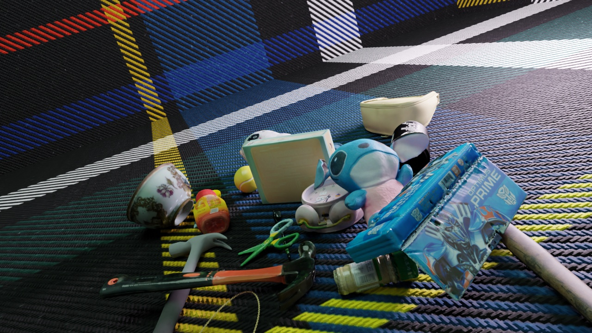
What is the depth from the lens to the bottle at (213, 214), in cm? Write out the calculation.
Opposite edges: (209, 189), (209, 233)
Actual span across the line of sight ≈ 9.4 cm
Apparent span = 233 - 189 = 44 px
Focal length ≈ 420 px
Distance from the camera = focal length × actual span / apparent span = 420 × 9.4 / 44 = 89.7 cm
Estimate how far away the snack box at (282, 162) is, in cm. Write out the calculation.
Opposite edges: (240, 152), (333, 152)
Actual span across the line of sight ≈ 19.4 cm
Apparent span = 333 - 240 = 93 px
Distance from the camera = focal length × actual span / apparent span = 420 × 19.4 / 93 = 87.6 cm
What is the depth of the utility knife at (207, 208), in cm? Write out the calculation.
Opposite edges: (209, 189), (209, 232)
Actual span across the line of sight ≈ 10.0 cm
Apparent span = 232 - 189 = 43 px
Distance from the camera = focal length × actual span / apparent span = 420 × 10.0 / 43 = 97.7 cm
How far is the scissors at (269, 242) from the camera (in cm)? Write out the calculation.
Opposite edges: (240, 264), (292, 223)
Actual span across the line of sight ≈ 11.7 cm
Apparent span = √((292 - 240)² + (264 - 223)²) = 66 px
Distance from the camera = focal length × actual span / apparent span = 420 × 11.7 / 66 = 74.5 cm
